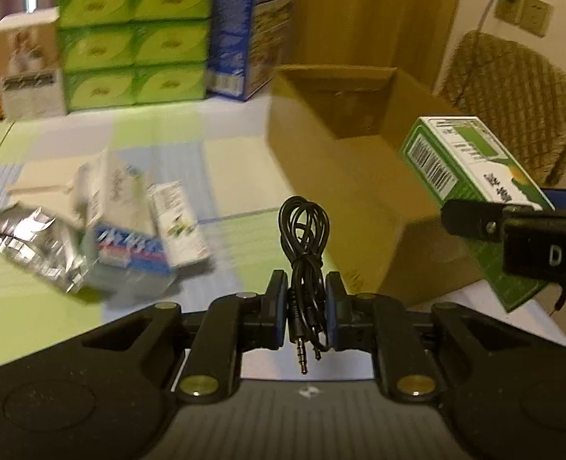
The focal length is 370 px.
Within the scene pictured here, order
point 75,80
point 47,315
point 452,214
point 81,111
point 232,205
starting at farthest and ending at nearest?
point 81,111
point 75,80
point 232,205
point 47,315
point 452,214

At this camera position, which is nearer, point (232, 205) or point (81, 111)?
point (232, 205)

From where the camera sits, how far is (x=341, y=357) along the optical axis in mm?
318

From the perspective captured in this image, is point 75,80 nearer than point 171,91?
Yes

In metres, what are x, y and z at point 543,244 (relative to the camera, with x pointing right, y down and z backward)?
(0.089, 0.008, -0.105)

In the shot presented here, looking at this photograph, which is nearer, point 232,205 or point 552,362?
point 552,362

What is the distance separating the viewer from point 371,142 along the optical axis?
602 millimetres

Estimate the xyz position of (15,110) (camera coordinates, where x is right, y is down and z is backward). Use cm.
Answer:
(-49.0, -19.7, -51.8)

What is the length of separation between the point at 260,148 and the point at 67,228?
1.032 feet

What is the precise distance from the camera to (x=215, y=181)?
0.486 meters

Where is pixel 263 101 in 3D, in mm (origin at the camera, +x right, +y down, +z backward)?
(-39, -243, -676)

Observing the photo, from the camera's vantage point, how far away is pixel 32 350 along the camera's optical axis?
0.274 m

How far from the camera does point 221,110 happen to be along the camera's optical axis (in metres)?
0.629

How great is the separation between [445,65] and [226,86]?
69.0 centimetres

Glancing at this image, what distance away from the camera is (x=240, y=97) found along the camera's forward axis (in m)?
0.657

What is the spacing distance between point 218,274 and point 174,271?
0.167 ft

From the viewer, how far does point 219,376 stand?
0.222 feet

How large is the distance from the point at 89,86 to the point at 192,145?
0.237 meters

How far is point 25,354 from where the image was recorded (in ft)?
0.884

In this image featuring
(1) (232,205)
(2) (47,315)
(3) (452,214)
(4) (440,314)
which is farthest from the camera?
(1) (232,205)

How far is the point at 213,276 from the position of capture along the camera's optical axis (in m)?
0.374

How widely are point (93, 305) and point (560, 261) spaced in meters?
0.364

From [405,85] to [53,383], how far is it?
579 mm
